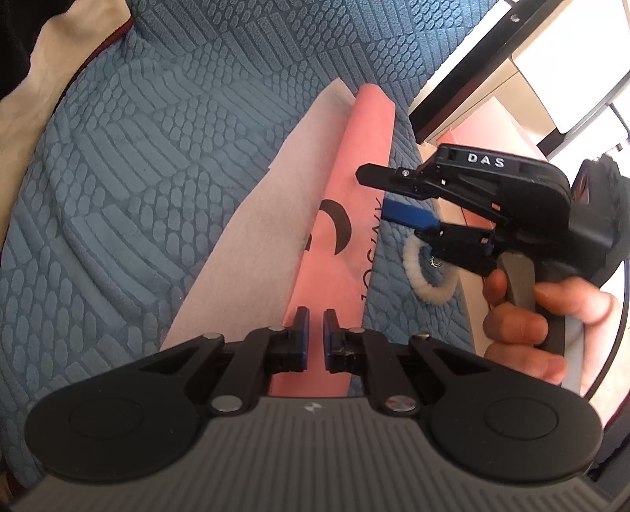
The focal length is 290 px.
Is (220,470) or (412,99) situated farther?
(412,99)

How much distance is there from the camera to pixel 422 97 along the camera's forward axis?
0.376m

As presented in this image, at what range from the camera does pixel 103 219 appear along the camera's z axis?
152mm

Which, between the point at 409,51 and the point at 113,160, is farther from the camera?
the point at 409,51

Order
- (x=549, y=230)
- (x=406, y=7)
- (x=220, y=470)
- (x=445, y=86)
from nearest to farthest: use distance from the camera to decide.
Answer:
1. (x=220, y=470)
2. (x=549, y=230)
3. (x=406, y=7)
4. (x=445, y=86)

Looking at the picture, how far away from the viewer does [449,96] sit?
1.122 feet

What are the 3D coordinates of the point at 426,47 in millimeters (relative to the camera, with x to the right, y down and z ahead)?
(144, -261, 287)

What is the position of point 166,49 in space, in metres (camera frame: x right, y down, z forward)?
(-0.149, -0.208, 0.220)

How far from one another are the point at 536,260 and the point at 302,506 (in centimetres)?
19.9

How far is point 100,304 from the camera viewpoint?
0.135 metres

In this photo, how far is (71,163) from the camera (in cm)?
14.6

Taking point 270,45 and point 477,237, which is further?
point 270,45

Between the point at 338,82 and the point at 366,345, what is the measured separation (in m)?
0.318

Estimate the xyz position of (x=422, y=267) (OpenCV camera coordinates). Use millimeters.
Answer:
(109, 14, 278)

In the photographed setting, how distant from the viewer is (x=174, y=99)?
210 mm

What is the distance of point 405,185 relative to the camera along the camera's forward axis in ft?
0.608

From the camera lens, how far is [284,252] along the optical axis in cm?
19.7

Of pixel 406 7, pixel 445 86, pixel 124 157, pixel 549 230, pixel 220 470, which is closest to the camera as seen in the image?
pixel 220 470

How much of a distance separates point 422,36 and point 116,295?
406 millimetres

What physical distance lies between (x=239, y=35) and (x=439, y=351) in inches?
13.04

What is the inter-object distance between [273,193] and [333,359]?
0.148 meters

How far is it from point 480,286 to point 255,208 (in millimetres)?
302

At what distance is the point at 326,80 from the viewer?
1.019ft
